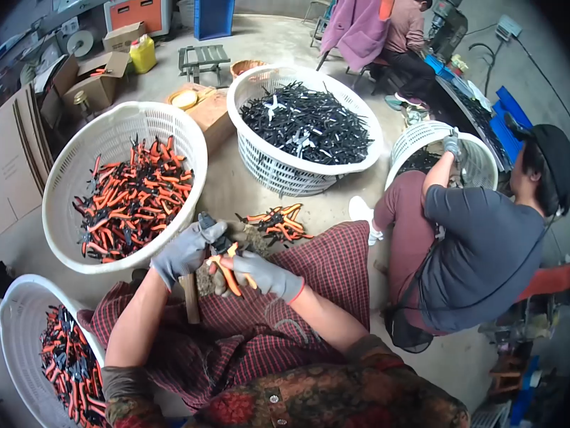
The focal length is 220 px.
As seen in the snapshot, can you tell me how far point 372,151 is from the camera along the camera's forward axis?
835 millimetres

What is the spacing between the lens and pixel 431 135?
2.430ft

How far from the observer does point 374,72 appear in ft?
5.80

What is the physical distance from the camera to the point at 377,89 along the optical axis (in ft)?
5.53

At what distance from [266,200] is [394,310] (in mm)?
671

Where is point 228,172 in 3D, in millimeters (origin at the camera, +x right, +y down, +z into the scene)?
(-258, -190, 969)

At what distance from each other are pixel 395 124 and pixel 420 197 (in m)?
1.22

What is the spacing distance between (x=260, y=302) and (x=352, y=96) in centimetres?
101.9

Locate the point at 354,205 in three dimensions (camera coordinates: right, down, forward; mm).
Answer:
(339, -42, 1033)

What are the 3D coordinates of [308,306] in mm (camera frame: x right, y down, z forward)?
(42, 161, 361)

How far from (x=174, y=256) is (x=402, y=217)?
2.080ft

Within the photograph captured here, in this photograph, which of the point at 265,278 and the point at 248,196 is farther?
the point at 248,196

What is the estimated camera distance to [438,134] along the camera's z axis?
0.71 meters

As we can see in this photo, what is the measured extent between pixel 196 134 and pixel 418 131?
0.95 metres

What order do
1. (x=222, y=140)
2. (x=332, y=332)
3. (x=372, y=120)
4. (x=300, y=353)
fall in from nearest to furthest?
(x=332, y=332) → (x=300, y=353) → (x=372, y=120) → (x=222, y=140)

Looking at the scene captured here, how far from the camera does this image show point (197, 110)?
78.4 cm

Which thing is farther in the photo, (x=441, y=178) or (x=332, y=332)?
(x=441, y=178)

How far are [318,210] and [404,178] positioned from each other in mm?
452

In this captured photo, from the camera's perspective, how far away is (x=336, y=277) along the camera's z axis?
0.48 m

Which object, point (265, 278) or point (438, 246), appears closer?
point (265, 278)

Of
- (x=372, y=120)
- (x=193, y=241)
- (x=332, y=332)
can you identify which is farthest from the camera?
(x=372, y=120)

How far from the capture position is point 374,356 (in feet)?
0.89

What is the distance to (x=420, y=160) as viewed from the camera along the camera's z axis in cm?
104.0
